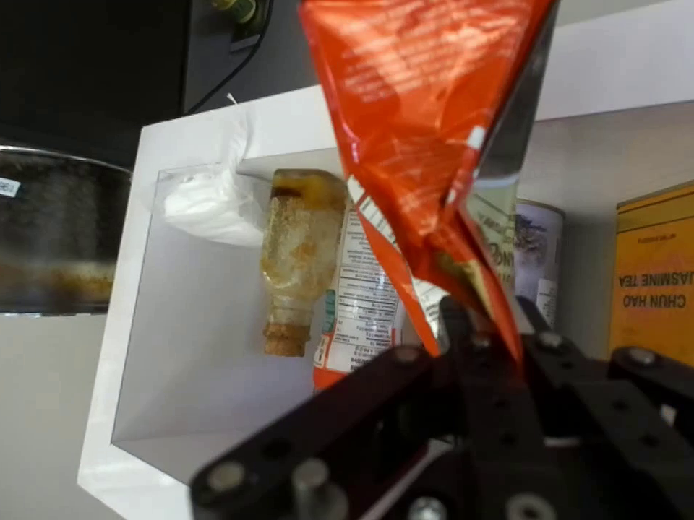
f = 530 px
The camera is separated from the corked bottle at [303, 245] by 33.6 centimeters.
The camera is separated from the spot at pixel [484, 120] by 12.2 centimeters.
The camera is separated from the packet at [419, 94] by 12.6 centimeters.
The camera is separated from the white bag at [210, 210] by 36.5 centimeters.
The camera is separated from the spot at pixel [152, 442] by 39.9 centimeters.
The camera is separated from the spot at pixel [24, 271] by 41.4 centimeters.
